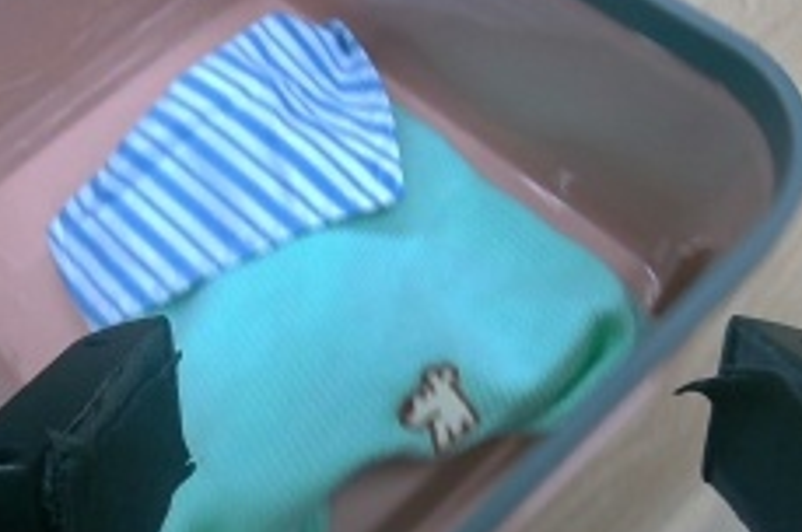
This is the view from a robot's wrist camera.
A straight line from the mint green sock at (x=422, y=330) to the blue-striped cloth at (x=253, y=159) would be 3.0 inches long.
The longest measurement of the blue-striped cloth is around 4.7 inches.
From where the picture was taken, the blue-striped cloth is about 9.2 inches away.
